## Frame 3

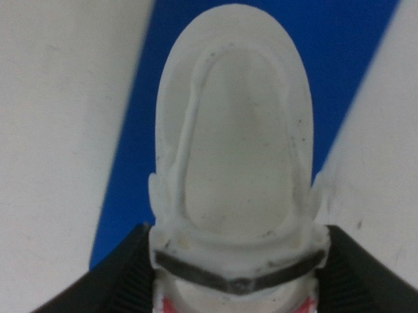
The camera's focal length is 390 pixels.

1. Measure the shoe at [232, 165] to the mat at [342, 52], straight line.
8.7 cm
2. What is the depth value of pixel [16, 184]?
19.5 cm
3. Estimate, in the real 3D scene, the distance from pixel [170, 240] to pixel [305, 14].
11.6 cm
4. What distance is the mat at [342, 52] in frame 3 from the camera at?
16.8 cm
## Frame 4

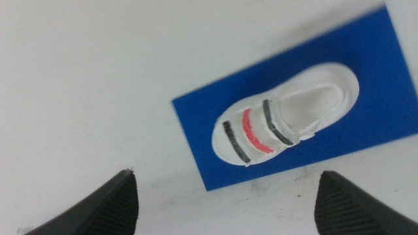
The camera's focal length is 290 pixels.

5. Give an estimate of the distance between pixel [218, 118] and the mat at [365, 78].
13.5 cm
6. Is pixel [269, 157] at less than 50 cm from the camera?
yep
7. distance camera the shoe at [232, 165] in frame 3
11.5 cm
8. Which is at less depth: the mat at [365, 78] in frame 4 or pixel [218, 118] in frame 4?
the mat at [365, 78] in frame 4
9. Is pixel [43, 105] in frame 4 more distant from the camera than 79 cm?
nope
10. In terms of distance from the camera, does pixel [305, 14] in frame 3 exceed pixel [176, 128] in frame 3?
yep
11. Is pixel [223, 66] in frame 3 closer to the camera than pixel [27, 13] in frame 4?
yep
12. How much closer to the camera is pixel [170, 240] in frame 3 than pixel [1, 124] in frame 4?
30.2 cm
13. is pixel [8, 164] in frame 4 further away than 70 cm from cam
nope
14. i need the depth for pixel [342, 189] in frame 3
18.4 cm
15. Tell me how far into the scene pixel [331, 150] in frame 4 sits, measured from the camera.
27.0 cm
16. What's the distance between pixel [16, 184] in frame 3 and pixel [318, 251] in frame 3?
15.1 cm
